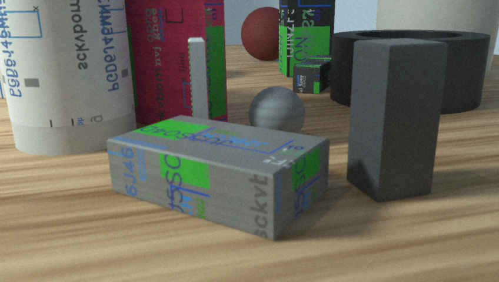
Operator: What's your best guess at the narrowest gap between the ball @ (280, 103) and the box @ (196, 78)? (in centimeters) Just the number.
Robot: 2
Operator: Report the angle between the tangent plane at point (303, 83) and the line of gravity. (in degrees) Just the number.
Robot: 0
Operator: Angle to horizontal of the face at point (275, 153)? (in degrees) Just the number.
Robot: 0
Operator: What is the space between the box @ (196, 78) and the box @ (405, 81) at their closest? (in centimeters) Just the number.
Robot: 7
